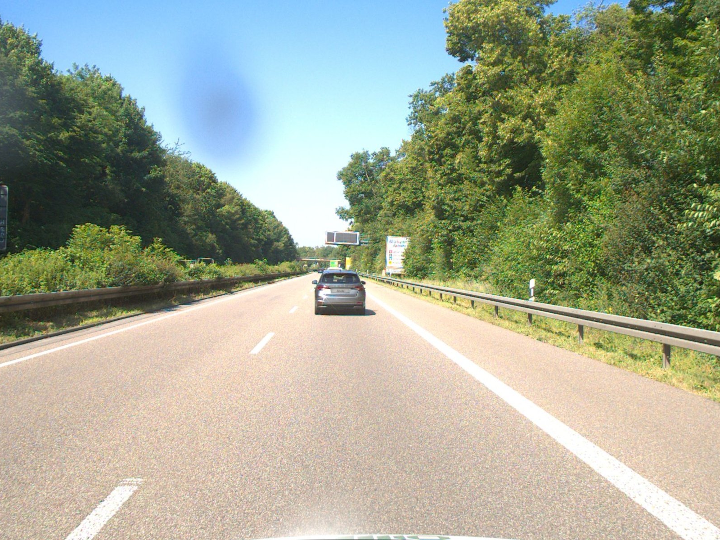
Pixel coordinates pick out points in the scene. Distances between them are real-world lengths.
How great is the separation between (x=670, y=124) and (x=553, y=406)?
9.47m

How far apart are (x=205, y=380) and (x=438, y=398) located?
10.6ft

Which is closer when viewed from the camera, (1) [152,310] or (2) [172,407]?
(2) [172,407]

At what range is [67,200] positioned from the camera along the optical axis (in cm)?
6554

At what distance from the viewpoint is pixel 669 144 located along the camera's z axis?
15.6 meters

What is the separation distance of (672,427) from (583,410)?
1084 millimetres

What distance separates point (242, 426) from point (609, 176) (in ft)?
57.8

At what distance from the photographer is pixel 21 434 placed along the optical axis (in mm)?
6661

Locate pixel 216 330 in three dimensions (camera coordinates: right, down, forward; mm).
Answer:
(-3583, 1428, 18129)

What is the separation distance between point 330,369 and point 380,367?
2.75ft

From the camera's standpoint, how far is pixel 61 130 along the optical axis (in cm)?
5572

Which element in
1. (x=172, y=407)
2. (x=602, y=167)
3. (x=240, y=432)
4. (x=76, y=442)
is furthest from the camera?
(x=602, y=167)

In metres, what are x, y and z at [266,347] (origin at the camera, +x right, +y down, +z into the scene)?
(-1.83, 1.45, 14.21)

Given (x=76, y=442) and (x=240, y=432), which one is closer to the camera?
(x=76, y=442)

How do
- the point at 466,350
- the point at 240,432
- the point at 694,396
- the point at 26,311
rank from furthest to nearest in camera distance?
the point at 26,311
the point at 466,350
the point at 694,396
the point at 240,432

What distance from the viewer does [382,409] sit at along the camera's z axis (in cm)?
812

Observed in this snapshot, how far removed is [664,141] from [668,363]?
589 cm

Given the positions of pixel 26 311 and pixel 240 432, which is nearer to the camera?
pixel 240 432

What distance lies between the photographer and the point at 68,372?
414 inches

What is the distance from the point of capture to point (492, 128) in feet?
134

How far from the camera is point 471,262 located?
42.9 metres

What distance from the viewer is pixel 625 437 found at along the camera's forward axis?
6870 millimetres

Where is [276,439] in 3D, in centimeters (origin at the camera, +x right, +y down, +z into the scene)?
(-77, 149, 670)
